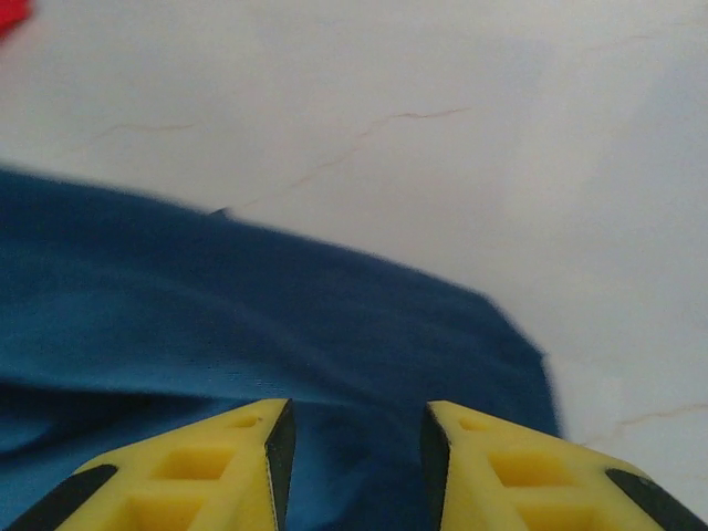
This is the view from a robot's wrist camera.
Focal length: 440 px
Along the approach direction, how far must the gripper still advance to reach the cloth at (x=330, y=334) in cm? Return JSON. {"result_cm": 15.7}
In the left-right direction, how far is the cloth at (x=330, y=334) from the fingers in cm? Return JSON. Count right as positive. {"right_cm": -1.7}
